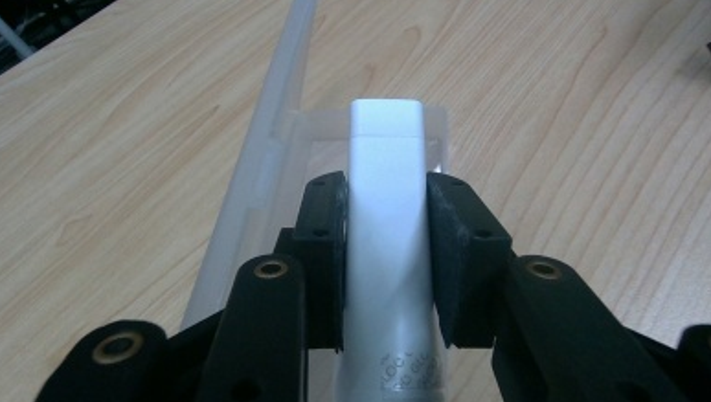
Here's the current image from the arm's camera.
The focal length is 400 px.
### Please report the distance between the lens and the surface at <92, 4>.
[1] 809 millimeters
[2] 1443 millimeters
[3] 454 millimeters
[2] 1443 millimeters

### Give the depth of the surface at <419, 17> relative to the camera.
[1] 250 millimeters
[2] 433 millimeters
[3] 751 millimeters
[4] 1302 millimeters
[1] 250 millimeters

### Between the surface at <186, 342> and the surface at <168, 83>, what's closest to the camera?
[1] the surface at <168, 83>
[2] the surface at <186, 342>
[2] the surface at <186, 342>

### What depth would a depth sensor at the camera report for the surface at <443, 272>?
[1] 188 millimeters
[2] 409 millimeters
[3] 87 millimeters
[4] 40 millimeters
[3] 87 millimeters

